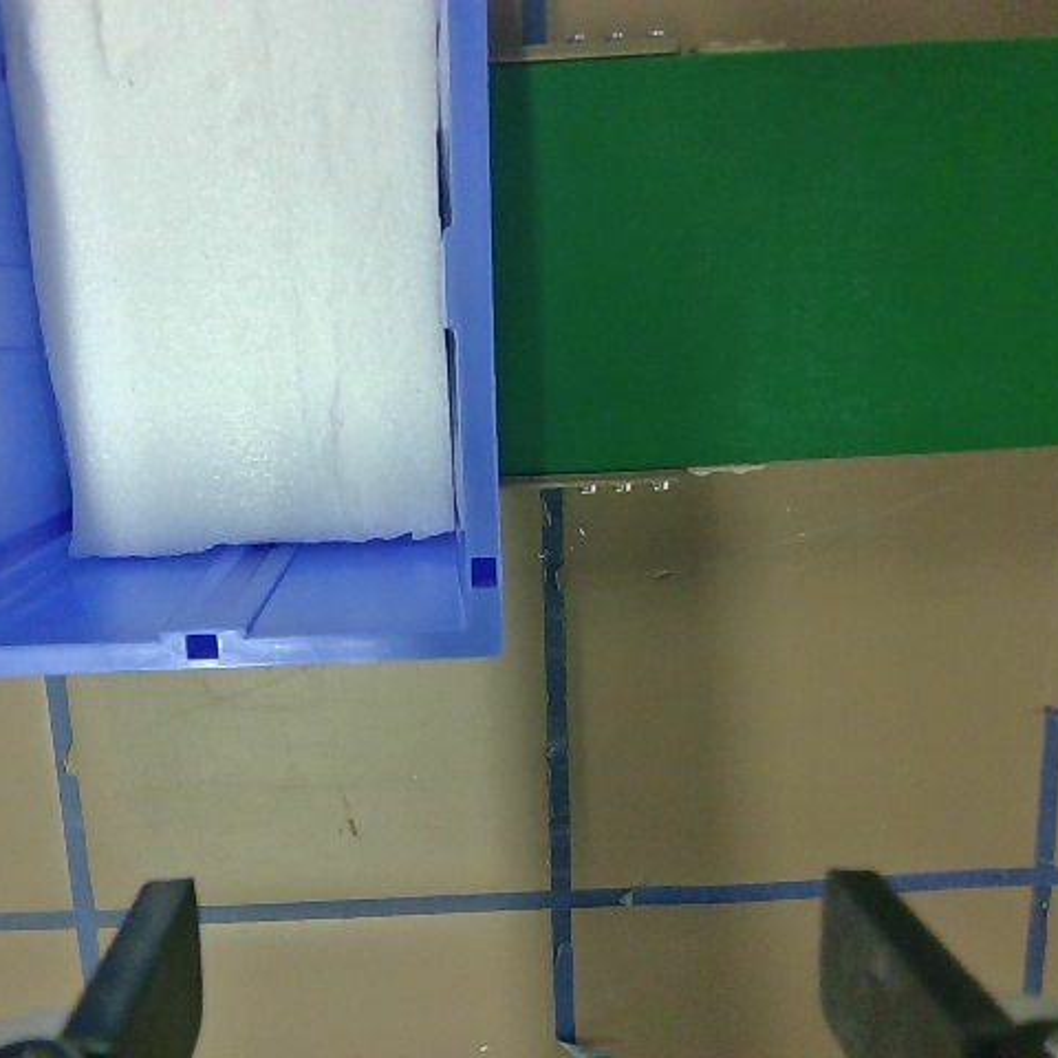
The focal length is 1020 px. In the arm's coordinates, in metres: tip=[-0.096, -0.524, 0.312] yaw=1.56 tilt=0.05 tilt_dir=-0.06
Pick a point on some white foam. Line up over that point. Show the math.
White foam: pixel (228, 155)
Going straight down, the gripper lands at: (465, 619)
Offset right in the image: about -0.090 m
Offset up in the image: about 0.168 m
Image right, in the arm's axes = (cos(yaw), sin(yaw)) = (cos(1.56), sin(1.56)) = (0.011, 1.000)
Image up, in the arm's axes = (-sin(yaw), cos(yaw)) = (-1.000, 0.011)
Move = offset right * image right + offset up * image up = -0.090 * (0.011, 1.000) + 0.168 * (-1.000, 0.011) = (-0.169, -0.088) m
Target = tip + move = (-0.096, -0.524) + (-0.169, -0.088) = (-0.265, -0.612) m
Length of the move = sqrt((-0.169)^2 + (-0.088)^2) = 0.191 m
Lined up already (within 0.02 m)? 0.191 >= 0.02, so no
